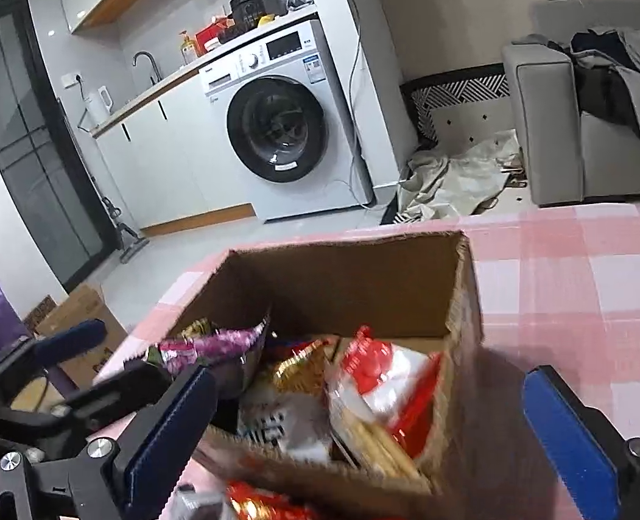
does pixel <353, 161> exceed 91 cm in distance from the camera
yes
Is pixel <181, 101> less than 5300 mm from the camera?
yes
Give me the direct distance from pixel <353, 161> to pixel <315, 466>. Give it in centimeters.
195.7 cm
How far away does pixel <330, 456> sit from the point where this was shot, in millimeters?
It's 211 mm away.
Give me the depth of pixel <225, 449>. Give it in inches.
Around 7.4 in.
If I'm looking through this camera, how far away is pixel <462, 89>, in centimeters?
224.0 cm from the camera.
